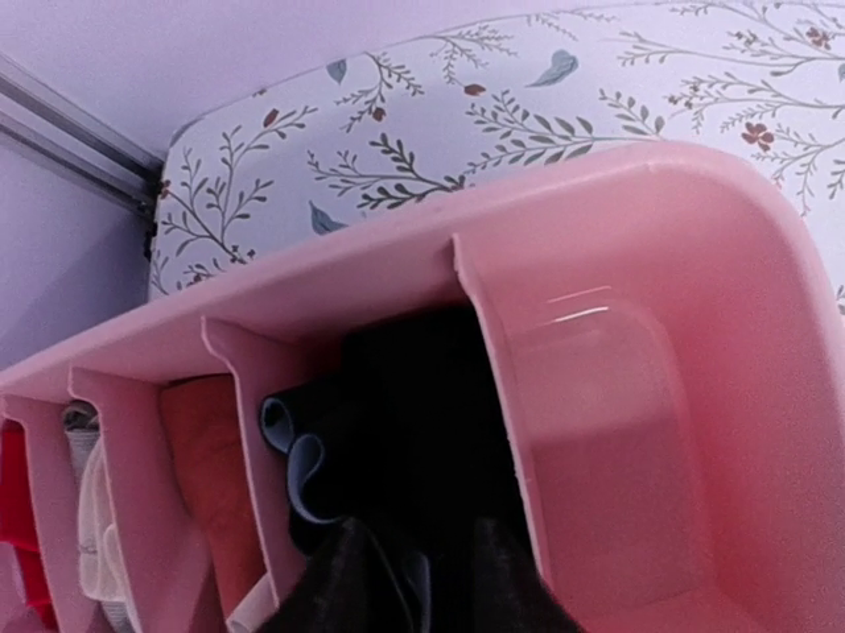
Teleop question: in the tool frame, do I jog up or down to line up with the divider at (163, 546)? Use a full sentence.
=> In the gripper's own frame, pointing straight at the divider at (163, 546) requires the gripper to move down.
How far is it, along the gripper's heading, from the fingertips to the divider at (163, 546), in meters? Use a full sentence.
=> The fingertips would draw level with the divider at (163, 546) after a forward move of 0.012 m.
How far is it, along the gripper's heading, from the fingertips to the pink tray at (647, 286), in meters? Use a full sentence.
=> The fingertips would draw level with the pink tray at (647, 286) after a forward move of 0.054 m.
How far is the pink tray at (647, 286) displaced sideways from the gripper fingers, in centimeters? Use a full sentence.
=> To be in line with the pink tray at (647, 286), the fingertips should slide 6.9 cm right.
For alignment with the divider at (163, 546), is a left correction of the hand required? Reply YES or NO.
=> YES
